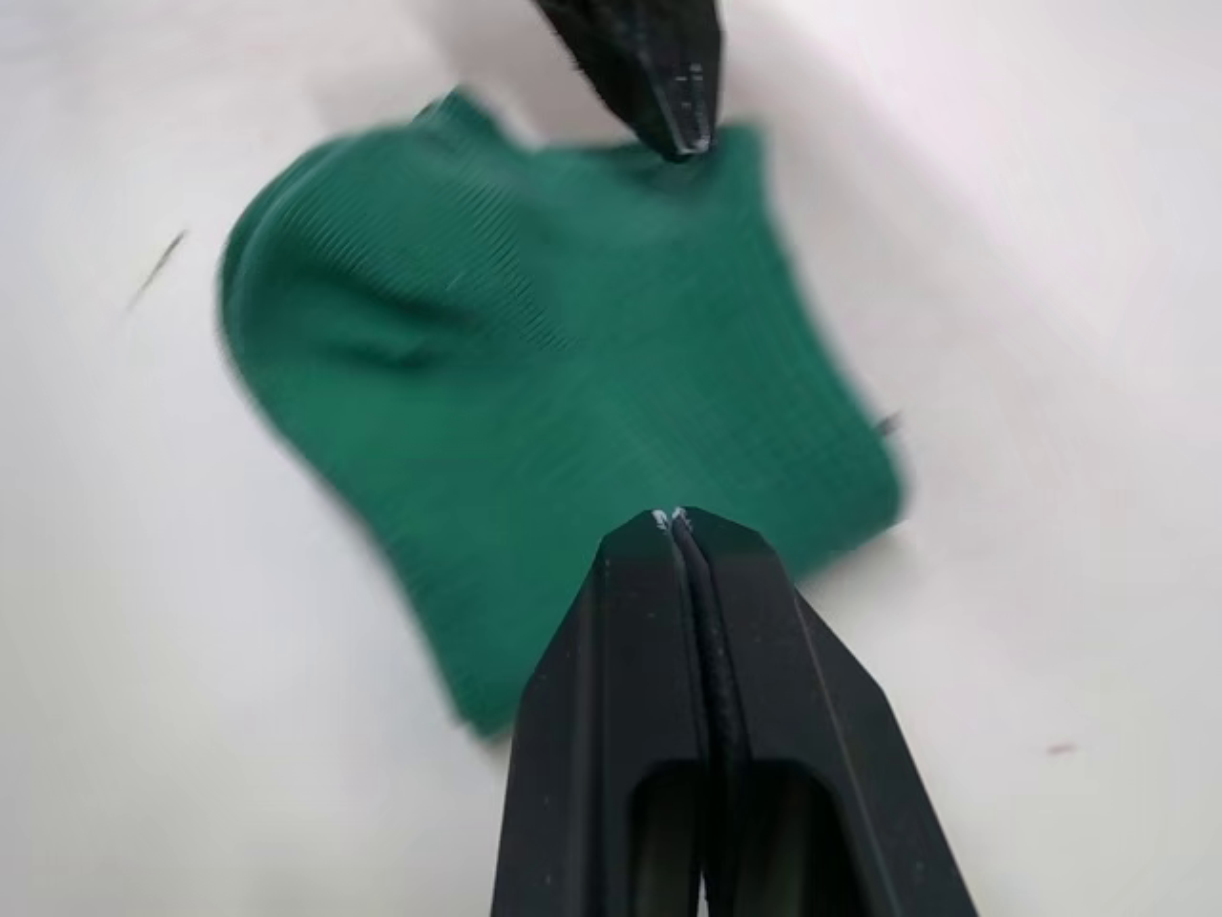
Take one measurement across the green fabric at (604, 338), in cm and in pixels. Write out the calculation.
Actual size ≈ 9.6 cm
Edge pixels: (329, 479), (779, 250)
Size in pixels = √((779 - 329)² + (479 - 250)²) = 505 px
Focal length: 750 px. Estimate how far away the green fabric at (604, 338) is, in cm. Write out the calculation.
Depth = focal length × actual size / size in pixels = 750 × 9.6 / 505 = 14.3 cm
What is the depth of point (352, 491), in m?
0.128
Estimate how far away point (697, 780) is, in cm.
5.8
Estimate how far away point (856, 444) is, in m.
0.132
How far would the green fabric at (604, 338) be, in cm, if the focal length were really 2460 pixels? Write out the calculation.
Depth = focal length × actual size / size in pixels = 2460 × 9.6 / 505 = 46.8 cm
